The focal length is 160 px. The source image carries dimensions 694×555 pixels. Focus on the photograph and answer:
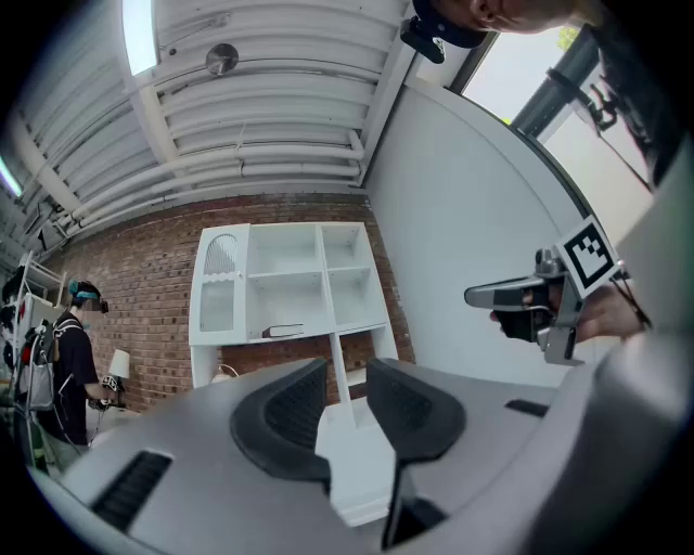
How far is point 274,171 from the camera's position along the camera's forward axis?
1.142m

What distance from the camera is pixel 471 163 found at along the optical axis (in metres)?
0.629

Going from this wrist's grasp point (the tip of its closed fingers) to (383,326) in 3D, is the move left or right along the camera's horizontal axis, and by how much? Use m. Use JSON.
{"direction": "right", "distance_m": 0.195}

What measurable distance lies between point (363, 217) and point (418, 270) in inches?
29.54

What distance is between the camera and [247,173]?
108.7 cm

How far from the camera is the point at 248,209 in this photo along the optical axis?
4.167 feet

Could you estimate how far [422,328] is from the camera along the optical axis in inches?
42.34

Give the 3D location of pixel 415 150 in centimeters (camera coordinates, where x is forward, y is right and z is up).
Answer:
(95.4, 50.4, 91.3)

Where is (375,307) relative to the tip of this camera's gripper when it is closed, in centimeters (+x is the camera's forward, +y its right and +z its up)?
(83.1, 16.7, -12.8)

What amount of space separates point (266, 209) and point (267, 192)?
0.794ft

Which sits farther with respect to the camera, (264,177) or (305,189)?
(305,189)

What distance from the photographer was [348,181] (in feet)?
4.677

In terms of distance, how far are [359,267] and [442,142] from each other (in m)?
0.941

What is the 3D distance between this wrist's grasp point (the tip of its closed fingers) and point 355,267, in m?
0.813

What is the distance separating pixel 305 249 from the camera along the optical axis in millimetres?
1153

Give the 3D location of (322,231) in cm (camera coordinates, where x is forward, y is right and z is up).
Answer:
(103.0, -15.0, 29.2)

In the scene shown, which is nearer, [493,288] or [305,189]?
[493,288]

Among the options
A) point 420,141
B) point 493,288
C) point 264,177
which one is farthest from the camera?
point 264,177

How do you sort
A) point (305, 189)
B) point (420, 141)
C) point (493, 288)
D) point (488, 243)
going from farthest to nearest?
point (305, 189), point (420, 141), point (488, 243), point (493, 288)

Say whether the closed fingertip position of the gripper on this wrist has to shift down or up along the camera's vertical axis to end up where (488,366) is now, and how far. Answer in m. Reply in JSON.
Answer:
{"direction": "down", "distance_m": 0.410}

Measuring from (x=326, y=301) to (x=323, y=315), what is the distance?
24.2cm

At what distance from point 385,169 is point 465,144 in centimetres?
79.6

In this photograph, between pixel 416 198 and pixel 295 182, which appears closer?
pixel 416 198

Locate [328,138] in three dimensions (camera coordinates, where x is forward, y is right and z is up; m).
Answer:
(1.264, -0.167, 1.301)

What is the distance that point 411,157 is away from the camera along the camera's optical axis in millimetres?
1009

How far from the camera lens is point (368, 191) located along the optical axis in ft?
5.373

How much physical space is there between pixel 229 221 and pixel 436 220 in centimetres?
158.1
